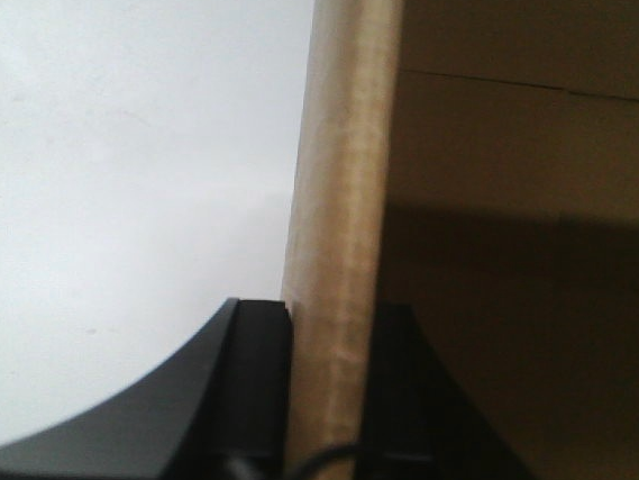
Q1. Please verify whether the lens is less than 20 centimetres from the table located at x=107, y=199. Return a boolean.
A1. false

